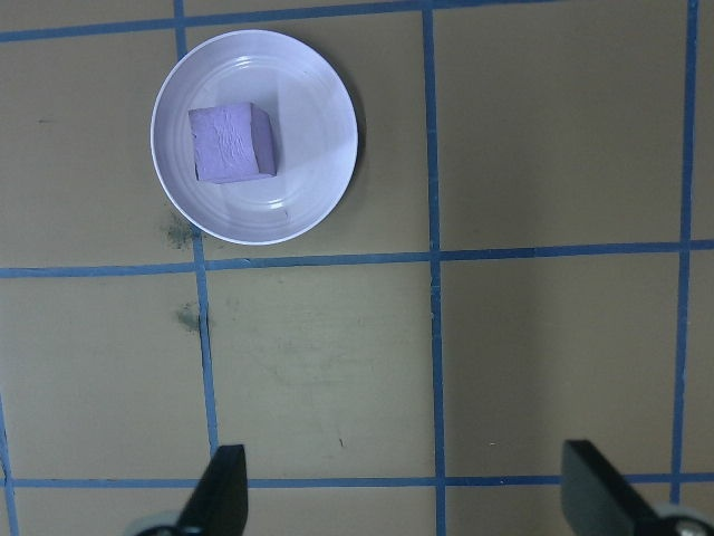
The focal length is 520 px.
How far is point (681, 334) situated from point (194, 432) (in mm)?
511

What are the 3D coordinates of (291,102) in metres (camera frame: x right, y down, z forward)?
(-0.070, -0.159, 0.504)

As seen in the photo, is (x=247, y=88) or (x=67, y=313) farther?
(x=67, y=313)

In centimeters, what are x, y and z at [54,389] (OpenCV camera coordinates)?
(-33.6, 13.5, 55.9)

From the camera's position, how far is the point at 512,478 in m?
0.54

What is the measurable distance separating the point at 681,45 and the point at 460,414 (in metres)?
0.41

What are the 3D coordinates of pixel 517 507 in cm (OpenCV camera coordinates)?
(16.2, 25.6, 54.2)

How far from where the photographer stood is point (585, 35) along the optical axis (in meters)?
0.48

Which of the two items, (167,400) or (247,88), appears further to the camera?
(167,400)

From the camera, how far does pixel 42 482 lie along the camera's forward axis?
1.884ft

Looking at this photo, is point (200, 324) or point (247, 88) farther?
point (200, 324)

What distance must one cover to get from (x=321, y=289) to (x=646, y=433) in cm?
36.2

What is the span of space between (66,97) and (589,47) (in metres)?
0.52

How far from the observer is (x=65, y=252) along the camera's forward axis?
54.0cm

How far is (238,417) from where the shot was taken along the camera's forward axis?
55.0cm

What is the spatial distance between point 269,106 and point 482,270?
0.872 ft

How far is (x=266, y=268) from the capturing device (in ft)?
1.74

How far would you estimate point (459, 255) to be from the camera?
20.28 inches

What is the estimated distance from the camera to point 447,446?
0.54 metres

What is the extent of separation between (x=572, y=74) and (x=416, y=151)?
6.41 inches

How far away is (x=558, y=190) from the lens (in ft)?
1.65
